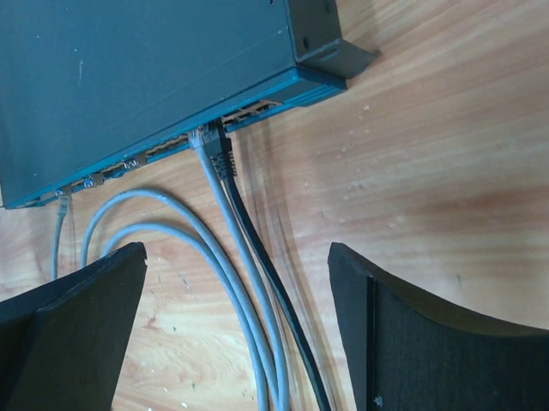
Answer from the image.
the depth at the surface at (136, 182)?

roughly 30.8 cm

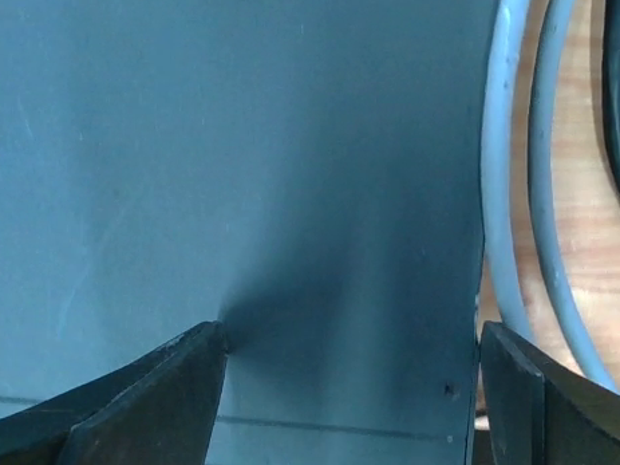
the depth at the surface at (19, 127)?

roughly 15.5 cm

